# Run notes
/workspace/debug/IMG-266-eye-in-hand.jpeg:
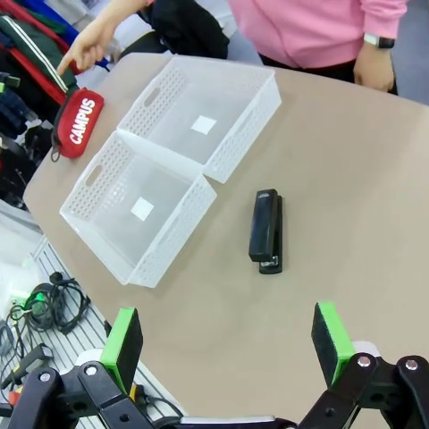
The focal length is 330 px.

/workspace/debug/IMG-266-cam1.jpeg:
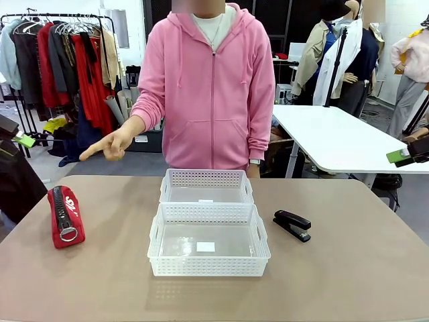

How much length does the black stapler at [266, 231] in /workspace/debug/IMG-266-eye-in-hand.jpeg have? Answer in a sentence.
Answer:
That's around 119 millimetres.
